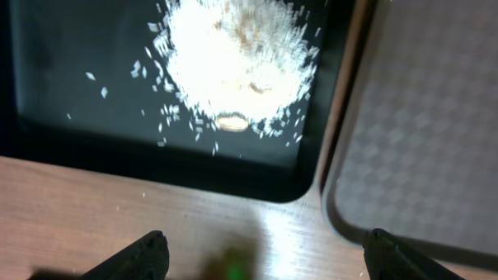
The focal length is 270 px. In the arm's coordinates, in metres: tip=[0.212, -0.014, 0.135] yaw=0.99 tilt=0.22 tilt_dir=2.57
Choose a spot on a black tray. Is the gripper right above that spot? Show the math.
Black tray: pixel (77, 37)
Where the gripper would land: (263, 149)
Offset right in the image ~ -0.153 m
Offset up in the image ~ 0.091 m
Image right, in the arm's axes = (cos(yaw), sin(yaw)) = (cos(0.99), sin(0.99)) = (0.549, 0.836)
Image up, in the arm's axes = (-sin(yaw), cos(yaw)) = (-0.836, 0.549)
Move = offset right * image right + offset up * image up = -0.153 * (0.549, 0.836) + 0.091 * (-0.836, 0.549) = (-0.160, -0.078) m
New position = tip + move = (0.212, -0.014) + (-0.160, -0.078) = (0.052, -0.092) m
Distance to move = sqrt((-0.160)**2 + (-0.078)**2) = 0.178 m
Lined up (within 0.02 m)? 0.178 >= 0.02, so no
